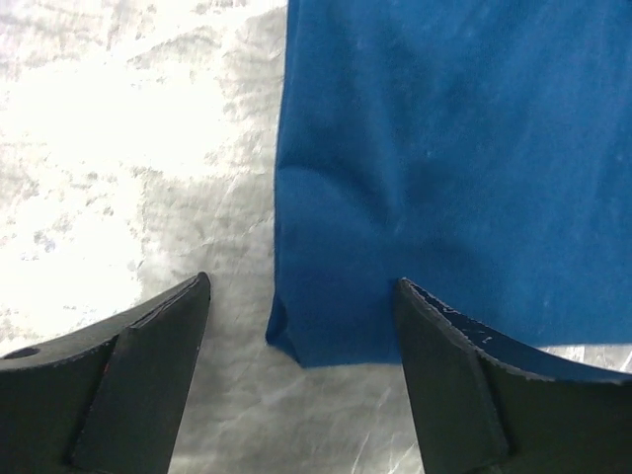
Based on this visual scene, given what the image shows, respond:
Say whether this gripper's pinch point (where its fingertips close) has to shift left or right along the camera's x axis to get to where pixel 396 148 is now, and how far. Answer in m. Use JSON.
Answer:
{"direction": "right", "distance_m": 0.039}

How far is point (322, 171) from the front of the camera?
152mm

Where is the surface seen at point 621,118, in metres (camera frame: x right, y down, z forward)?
(0.143, -0.057, 0.178)

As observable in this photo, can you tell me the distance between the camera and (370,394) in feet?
0.58

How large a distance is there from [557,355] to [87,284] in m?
0.22

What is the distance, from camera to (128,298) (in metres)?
0.15

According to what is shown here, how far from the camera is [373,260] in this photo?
16.3 centimetres

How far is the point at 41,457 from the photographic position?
0.212 ft

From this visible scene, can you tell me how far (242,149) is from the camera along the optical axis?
152mm

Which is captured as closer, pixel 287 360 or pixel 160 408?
pixel 160 408

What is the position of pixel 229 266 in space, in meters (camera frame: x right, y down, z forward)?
(-0.034, 0.011, 0.155)

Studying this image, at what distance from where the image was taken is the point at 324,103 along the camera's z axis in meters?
0.15

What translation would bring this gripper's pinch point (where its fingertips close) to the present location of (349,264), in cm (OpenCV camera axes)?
(2.0, -0.8, 0.9)

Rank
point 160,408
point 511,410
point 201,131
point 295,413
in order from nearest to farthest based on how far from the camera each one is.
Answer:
point 511,410, point 160,408, point 201,131, point 295,413

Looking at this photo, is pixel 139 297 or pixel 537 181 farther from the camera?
pixel 537 181

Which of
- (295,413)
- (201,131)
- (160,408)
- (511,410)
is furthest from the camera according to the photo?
(295,413)

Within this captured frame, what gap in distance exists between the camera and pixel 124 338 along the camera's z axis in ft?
0.28

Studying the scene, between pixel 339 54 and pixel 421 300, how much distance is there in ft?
0.31

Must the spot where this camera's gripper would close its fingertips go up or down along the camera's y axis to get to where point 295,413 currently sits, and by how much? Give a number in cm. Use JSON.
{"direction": "down", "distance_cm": 5.8}

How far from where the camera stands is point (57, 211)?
0.14 meters

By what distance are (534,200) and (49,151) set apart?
201 mm

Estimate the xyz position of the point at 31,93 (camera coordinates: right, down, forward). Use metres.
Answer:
(-0.099, -0.051, 0.133)

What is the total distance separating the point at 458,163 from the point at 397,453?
0.14 metres

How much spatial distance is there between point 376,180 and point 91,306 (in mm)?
120

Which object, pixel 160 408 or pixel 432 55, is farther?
pixel 432 55

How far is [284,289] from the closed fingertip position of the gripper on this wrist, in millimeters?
7

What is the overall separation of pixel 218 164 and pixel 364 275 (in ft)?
0.24
